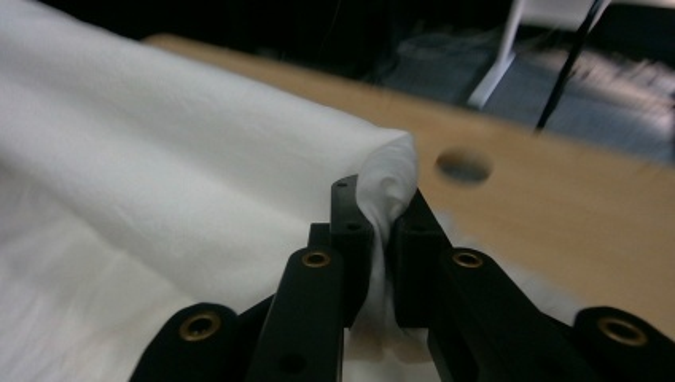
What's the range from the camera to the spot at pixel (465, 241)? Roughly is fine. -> approximately 26 cm
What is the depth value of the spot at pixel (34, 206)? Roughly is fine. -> approximately 27 cm
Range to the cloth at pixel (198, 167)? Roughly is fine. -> approximately 17 cm
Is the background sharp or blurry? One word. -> Blurry
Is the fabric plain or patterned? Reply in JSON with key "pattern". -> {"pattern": "plain"}
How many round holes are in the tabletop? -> One hole
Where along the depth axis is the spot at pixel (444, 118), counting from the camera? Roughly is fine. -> approximately 37 cm
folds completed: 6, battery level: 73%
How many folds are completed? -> 6 folds
